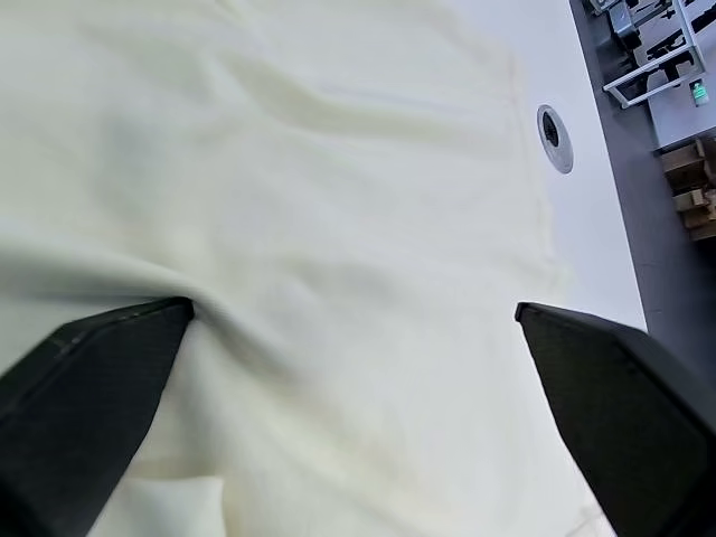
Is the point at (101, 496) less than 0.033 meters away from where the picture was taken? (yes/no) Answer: no
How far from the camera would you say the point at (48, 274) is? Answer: The point at (48, 274) sits about 0.078 meters away.
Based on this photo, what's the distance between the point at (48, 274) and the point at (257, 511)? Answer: 0.077 meters
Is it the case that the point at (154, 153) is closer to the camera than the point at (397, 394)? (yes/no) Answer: yes
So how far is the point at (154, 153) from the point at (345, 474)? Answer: About 0.111 meters, straight-line.
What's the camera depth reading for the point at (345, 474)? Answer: Roughly 0.108 meters.
